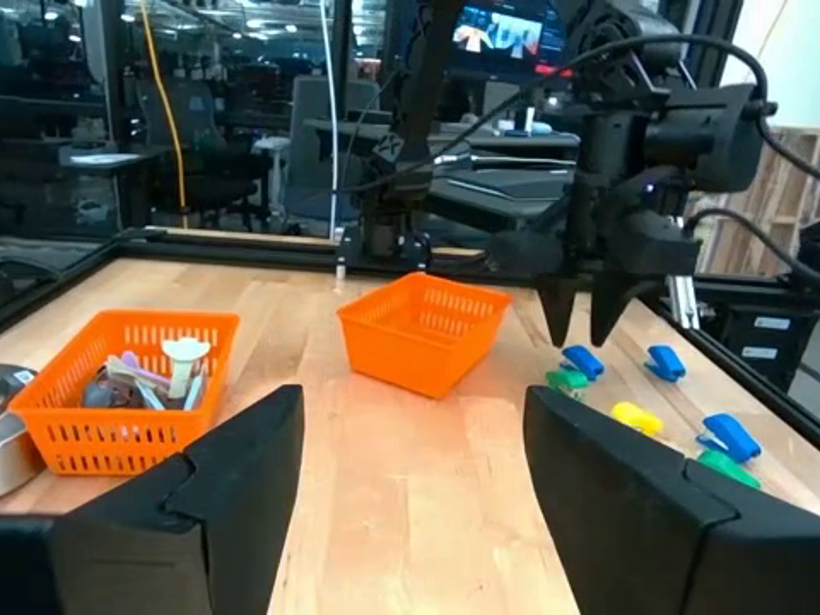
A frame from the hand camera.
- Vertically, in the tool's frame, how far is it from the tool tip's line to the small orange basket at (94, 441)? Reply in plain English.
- In end-effector coordinates, the vertical delta from the gripper's pointing axis to the small orange basket at (94, 441) is 13.1 cm down.
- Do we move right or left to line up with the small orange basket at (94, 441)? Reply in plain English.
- For alignment with the small orange basket at (94, 441), the direction of travel is left.
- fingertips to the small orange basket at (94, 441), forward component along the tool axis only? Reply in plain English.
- To be level with the small orange basket at (94, 441), the gripper must still advance 18.8 cm.
